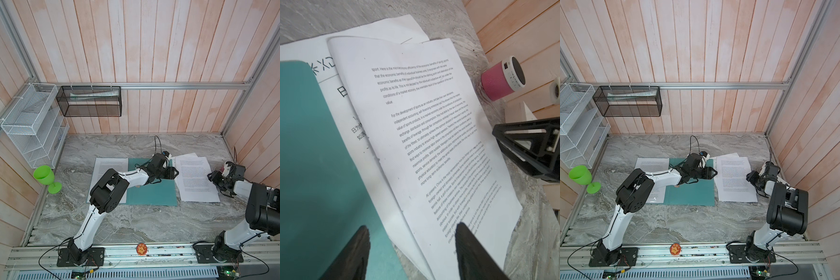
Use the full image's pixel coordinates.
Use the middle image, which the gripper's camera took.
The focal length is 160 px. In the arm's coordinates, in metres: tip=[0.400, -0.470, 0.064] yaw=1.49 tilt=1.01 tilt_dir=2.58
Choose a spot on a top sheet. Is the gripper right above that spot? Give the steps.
Top sheet: pixel (435, 131)
Where the gripper would land: (376, 227)
Error right in the picture ≈ 0.069 m
Error up in the picture ≈ 0.096 m
Picture right, in the arm's axes = (cos(yaw), sin(yaw)) = (cos(1.49), sin(1.49)) = (0.081, 0.997)
Picture up, in the arm's axes = (-sin(yaw), cos(yaw)) = (-0.997, 0.081)
Move = error right · picture right + error up · picture up = 0.069 · (0.081, 0.997) + 0.096 · (-0.997, 0.081) = (-0.090, 0.077) m
Goal = tip + move = (0.400, -0.470) + (-0.090, 0.077) = (0.310, -0.393) m
Distance to move = √((-0.090)² + 0.077²) = 0.118 m
Lined up (within 0.02 m)? 0.118 ≥ 0.02, so no
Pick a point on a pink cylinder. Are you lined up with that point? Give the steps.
Pink cylinder: pixel (501, 78)
Where the gripper would land: (376, 227)
Error right in the picture ≈ 0.213 m
Error up in the picture ≈ 0.223 m
Picture right, in the arm's axes = (cos(yaw), sin(yaw)) = (cos(1.49), sin(1.49)) = (0.081, 0.997)
Picture up, in the arm's axes = (-sin(yaw), cos(yaw)) = (-0.997, 0.081)
Move = error right · picture right + error up · picture up = 0.213 · (0.081, 0.997) + 0.223 · (-0.997, 0.081) = (-0.205, 0.230) m
Goal = tip + move = (0.400, -0.470) + (-0.205, 0.230) = (0.195, -0.240) m
Distance to move = √((-0.205)² + 0.230²) = 0.308 m
Lined up (within 0.02 m)? 0.308 ≥ 0.02, so no
